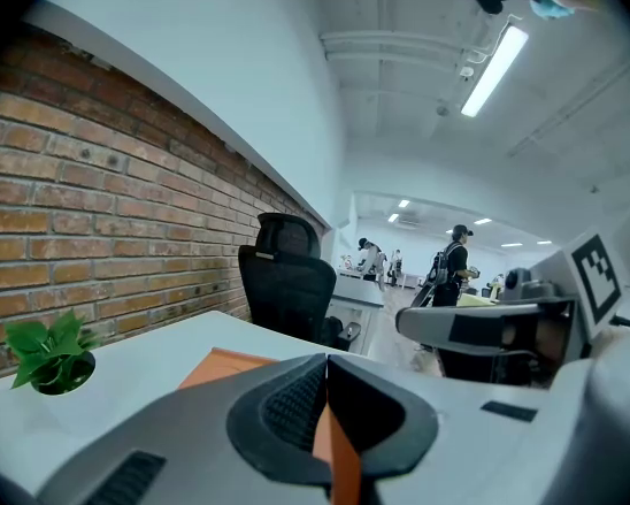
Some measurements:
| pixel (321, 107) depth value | 4 feet. |
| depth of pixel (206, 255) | 2 feet. |
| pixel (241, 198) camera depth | 3 feet. |
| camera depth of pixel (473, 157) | 7 feet. |
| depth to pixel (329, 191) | 7 feet. |
